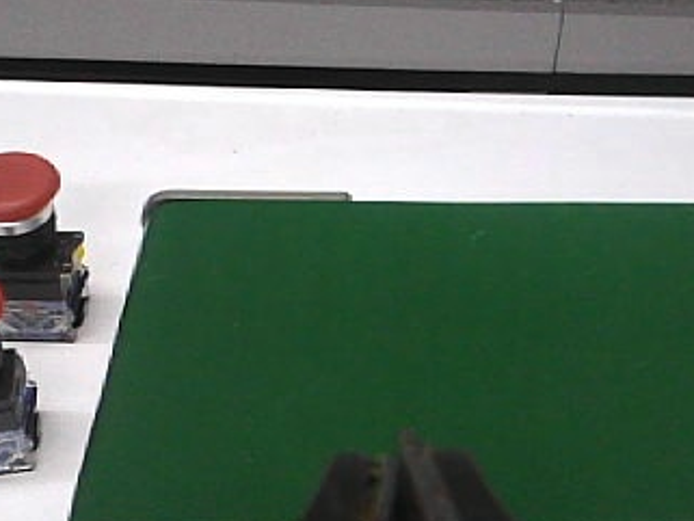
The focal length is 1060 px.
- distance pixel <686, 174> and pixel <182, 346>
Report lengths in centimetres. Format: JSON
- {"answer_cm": 29.7}
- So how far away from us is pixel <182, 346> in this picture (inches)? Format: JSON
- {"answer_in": 13.9}
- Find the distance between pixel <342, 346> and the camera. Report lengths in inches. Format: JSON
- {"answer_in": 13.9}
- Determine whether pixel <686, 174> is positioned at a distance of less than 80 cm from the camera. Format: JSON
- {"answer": true}
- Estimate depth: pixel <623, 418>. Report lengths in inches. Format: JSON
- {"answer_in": 12.8}
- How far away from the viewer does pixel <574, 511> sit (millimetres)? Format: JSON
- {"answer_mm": 301}
